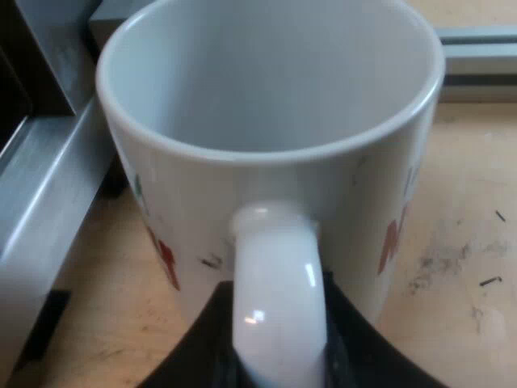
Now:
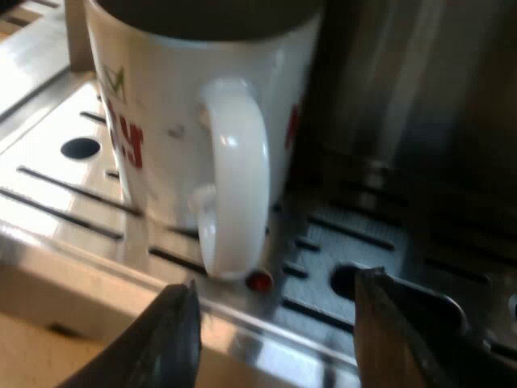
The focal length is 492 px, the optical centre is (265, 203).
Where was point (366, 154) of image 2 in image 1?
out of view
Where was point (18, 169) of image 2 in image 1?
out of view
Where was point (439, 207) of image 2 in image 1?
out of view
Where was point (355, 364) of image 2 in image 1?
out of view
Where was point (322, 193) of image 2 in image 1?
out of view
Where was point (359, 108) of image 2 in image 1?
out of view
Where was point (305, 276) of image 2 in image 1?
out of view
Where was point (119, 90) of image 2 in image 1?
moved
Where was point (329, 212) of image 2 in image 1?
out of view
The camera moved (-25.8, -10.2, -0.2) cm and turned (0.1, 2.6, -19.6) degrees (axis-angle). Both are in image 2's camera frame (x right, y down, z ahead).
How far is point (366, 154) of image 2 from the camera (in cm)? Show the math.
Match in image 1: out of view, so can't triangulate
Estimated depth: about 27.3 cm
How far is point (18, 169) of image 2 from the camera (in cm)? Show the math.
Match in image 1: out of view, so can't triangulate
Estimated depth: about 24.1 cm
